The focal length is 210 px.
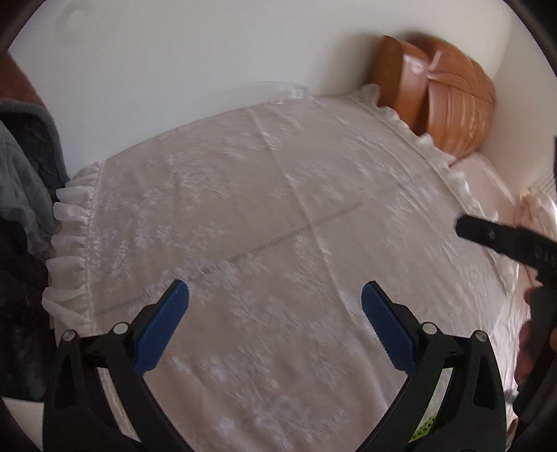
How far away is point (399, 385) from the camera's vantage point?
151mm

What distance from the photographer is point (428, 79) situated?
350mm

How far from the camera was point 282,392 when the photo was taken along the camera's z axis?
0.15m

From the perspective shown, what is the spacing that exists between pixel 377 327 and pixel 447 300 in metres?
0.21

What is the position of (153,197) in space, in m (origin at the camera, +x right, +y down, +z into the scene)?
(-0.164, -0.039, 0.256)

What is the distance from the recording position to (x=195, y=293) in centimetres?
19.7

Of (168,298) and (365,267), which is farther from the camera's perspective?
(365,267)

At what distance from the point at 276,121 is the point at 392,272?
30.9cm

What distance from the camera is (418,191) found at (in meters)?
0.28

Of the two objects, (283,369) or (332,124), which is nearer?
(283,369)

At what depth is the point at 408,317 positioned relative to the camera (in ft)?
0.23

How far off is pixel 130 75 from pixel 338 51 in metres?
0.42

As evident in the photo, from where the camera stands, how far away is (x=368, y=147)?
32.8cm

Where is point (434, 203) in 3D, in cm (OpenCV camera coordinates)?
(25.9, -3.7, 27.5)

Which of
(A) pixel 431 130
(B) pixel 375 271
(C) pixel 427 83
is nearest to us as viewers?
(B) pixel 375 271

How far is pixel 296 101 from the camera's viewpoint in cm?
40.2

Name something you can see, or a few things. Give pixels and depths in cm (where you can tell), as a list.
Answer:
- ruffled hem [70,243]
- tan leather cushion [442,94]
- white lace spread [265,216]
- pale wall [174,70]: 26.0 cm

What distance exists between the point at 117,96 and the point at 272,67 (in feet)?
0.96
